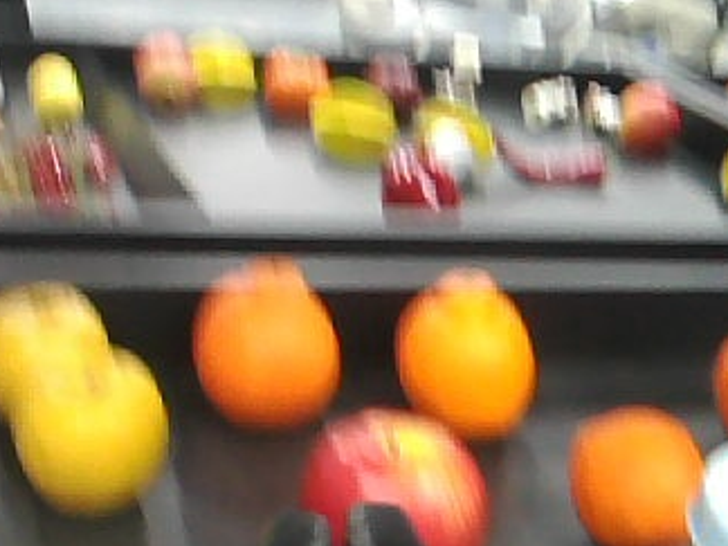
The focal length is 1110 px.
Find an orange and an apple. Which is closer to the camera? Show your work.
Orange: at (461, 340), depth ~ 70.8 cm
Apple: at (380, 455), depth ~ 54.7 cm
Comparison: 54.7 < 70.8
Answer: apple
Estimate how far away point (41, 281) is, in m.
0.759
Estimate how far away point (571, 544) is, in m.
0.634
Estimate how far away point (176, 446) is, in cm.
69.4
